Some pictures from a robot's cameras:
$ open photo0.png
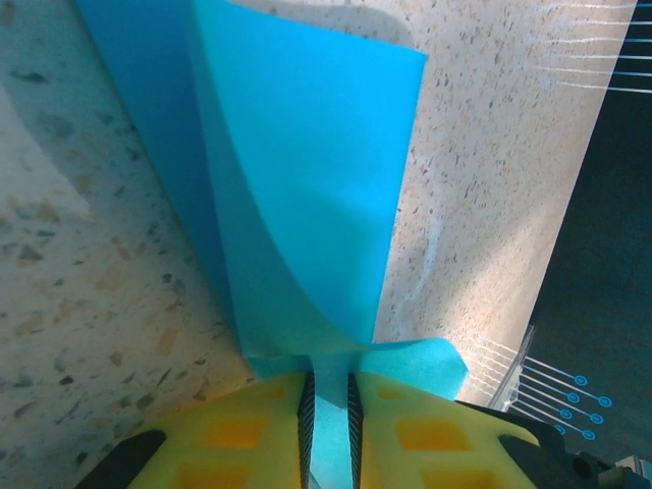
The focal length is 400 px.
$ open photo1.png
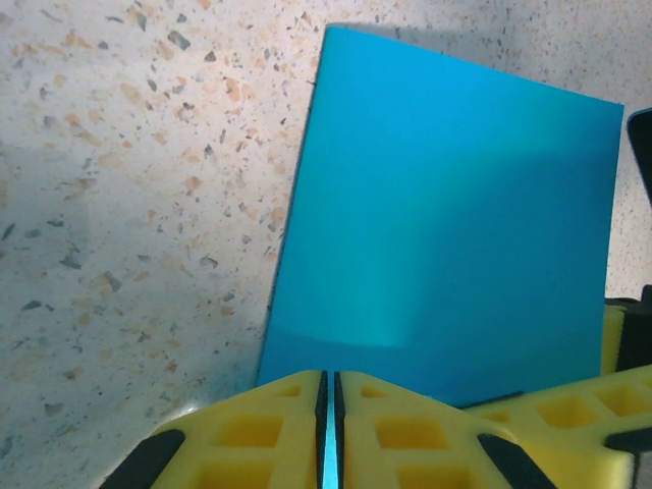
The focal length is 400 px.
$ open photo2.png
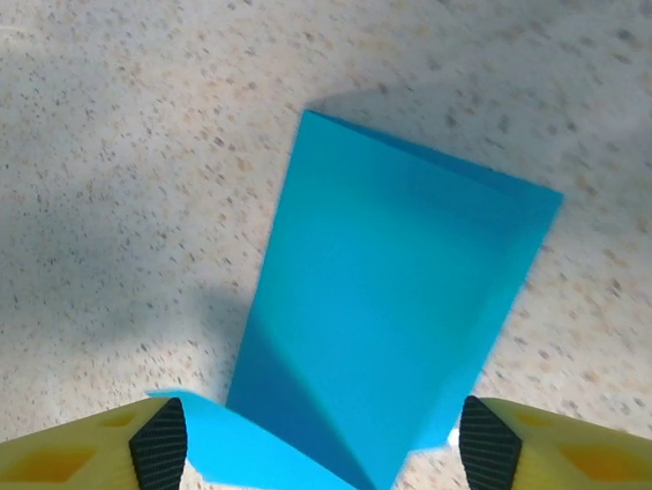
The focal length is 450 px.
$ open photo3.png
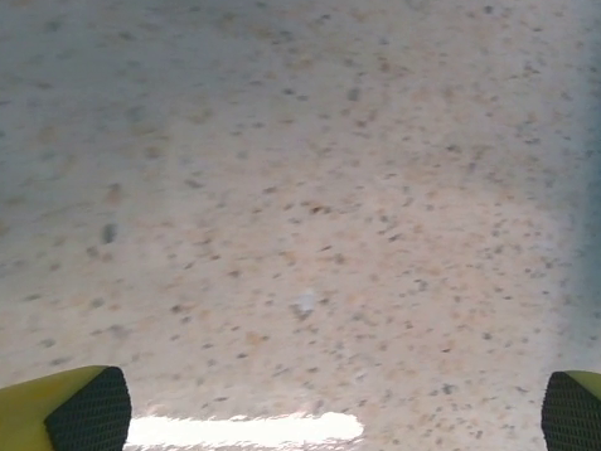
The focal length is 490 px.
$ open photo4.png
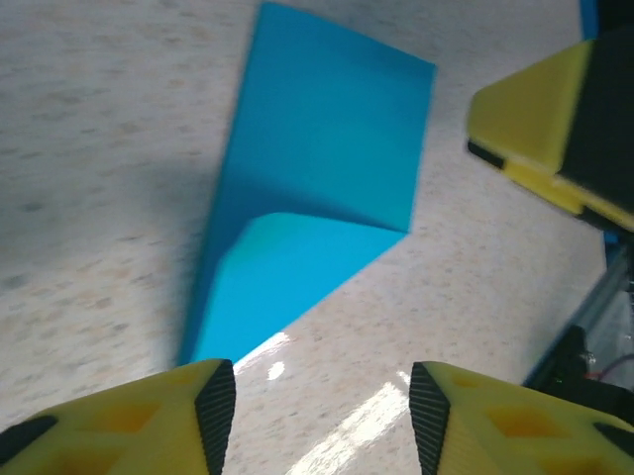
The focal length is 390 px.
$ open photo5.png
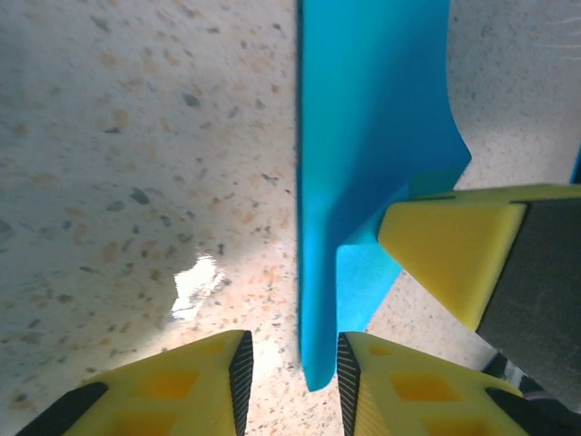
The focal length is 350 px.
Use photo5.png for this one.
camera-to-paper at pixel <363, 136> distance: 13 centimeters
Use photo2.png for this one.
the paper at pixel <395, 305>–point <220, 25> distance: 13 centimeters
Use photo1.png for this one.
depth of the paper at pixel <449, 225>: 12 centimeters
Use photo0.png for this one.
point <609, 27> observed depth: 32 centimeters
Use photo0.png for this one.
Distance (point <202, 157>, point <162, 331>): 3 centimeters
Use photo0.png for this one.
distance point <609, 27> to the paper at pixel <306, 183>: 38 centimeters
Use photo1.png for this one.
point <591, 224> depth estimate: 12 centimeters
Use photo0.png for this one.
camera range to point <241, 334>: 8 centimeters
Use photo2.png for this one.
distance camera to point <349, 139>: 16 centimeters
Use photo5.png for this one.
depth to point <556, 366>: 9 centimeters
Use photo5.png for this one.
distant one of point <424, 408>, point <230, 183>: point <230, 183>
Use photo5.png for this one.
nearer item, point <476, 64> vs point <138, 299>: point <138, 299>
